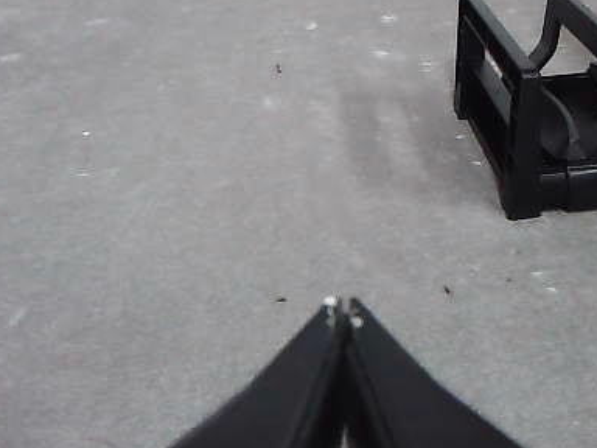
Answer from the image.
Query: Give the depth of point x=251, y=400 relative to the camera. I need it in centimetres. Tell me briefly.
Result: Approximately 9.4 cm.
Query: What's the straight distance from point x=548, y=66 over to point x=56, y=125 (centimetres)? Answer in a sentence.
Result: They're about 33.3 cm apart.
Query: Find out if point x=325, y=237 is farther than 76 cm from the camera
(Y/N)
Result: N
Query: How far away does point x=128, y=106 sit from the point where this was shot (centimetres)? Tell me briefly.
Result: Close to 47.8 cm.
